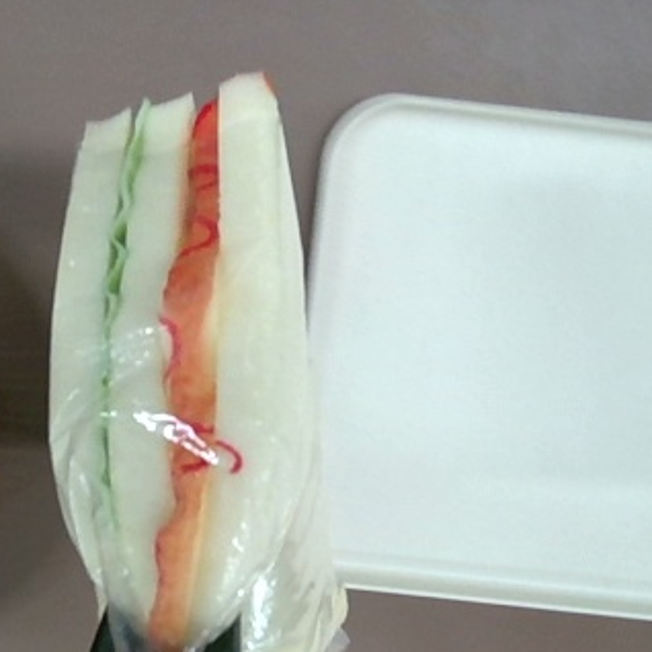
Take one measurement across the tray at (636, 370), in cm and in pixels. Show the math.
Real size ~ 27.1 cm
Opposite edges: (597, 613), (650, 124)
Size in the image = sqrt((650 - 597)**2 + (613 - 124)**2) = 492 px
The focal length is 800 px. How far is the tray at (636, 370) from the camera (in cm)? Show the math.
Distance = focal length * real size / size in the image = 800 * 27.1 / 492 = 44.1 cm
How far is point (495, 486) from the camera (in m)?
0.44
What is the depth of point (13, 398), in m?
0.43
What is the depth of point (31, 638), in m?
0.49
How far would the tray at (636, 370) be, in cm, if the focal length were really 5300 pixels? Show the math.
Distance = focal length * real size / size in the image = 5300 * 27.1 / 492 = 291.9 cm
